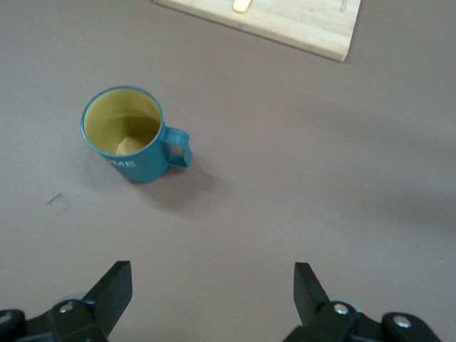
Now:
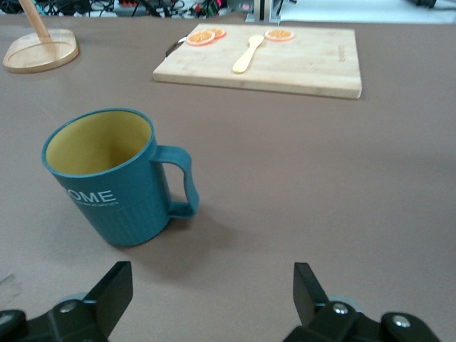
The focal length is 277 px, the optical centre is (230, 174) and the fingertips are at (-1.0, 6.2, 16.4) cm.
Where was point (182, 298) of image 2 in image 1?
[178, 223]
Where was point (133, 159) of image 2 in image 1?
[149, 145]
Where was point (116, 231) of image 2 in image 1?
[133, 175]
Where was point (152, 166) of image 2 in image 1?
[161, 143]
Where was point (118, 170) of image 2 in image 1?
[140, 152]
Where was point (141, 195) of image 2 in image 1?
[152, 160]
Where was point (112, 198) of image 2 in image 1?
[134, 164]
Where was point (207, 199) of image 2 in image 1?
[197, 148]
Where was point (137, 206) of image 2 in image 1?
[148, 165]
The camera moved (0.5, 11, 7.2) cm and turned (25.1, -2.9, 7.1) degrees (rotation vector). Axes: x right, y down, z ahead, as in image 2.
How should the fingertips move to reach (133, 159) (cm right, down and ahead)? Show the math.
Match in image 1: (149, 145)
Lens distortion: small
Without the rotation = (149, 145) rotated by (-25.1, 2.9, -7.1) degrees = (165, 280)
Shift in y = 280 - 159 = 121 px
Pixels from centre = 280 - 174 = 106 px
Depth = (focal length * move down - pixels from centre * move ahead) / shift = (277 * 11 - 106 * 7.2) / 121 = (3047 - 763.2) / 121 = 2283.8 / 121 = 18.9 cm
Right of the camera = (x - centre x) * depth / focal length = (133 - 230) * 18.9 / 277 = -6.6 cm
Down from the camera = (y - centre y) * depth / focal length = (159 - 174) * 18.9 / 277 = -1.0 cm
Offset = (right, down, depth) - fingertips = (-6.6, -1.0, 18.9) - (-1.0, 6.2, 16.4) = (-5.6, -7.2, 2.5) cm
Between the fingers? no
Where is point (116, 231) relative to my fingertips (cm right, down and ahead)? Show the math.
Match in image 1: (133, 175)
Lens distortion: small
Without the rotation = (133, 175) rotated by (-25.1, 2.9, -7.1) degrees = (148, 317)
Shift in y = 317 - 231 = 86 px
Pixels from centre = 317 - 174 = 143 px
Depth = (focal length * move down - pixels from centre * move ahead) / shift = (277 * 11 - 143 * 7.2) / 86 = (3047 - 1029.6) / 86 = 2017.4 / 86 = 23.5 cm
Right of the camera = (x - centre x) * depth / focal length = (116 - 230) * 23.5 / 277 = -9.7 cm
Down from the camera = (y - centre y) * depth / focal length = (231 - 174) * 23.5 / 277 = 4.8 cm
Offset = (right, down, depth) - fingertips = (-9.7, 4.8, 23.5) - (-1.0, 6.2, 16.4) = (-8.7, -1.4, 7.1) cm
Between the fingers? no
